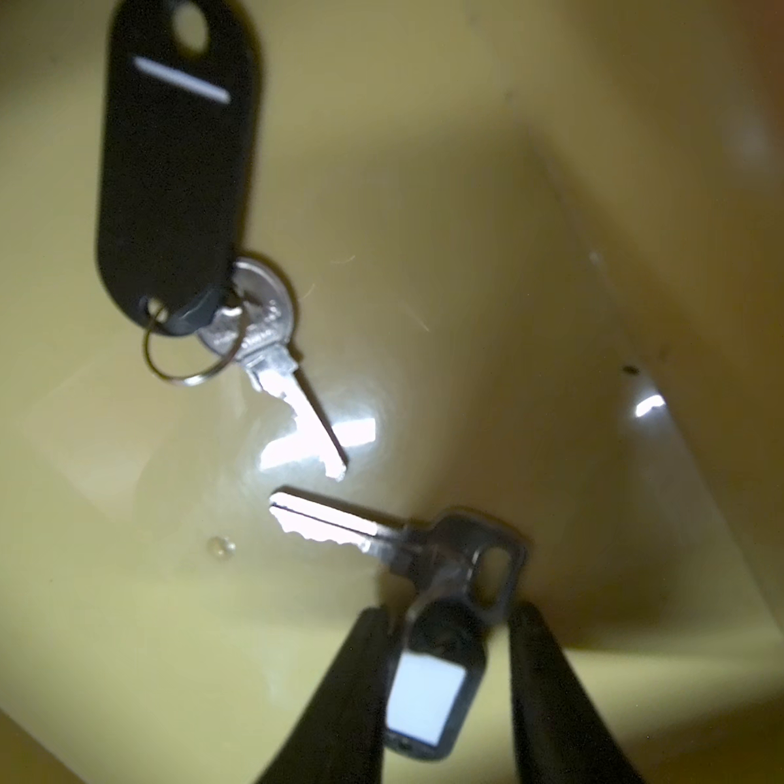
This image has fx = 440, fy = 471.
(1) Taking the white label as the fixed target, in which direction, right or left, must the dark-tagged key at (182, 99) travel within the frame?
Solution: Right.
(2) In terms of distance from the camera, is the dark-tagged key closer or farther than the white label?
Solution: Closer.
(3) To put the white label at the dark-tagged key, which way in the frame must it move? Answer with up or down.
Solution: Up.
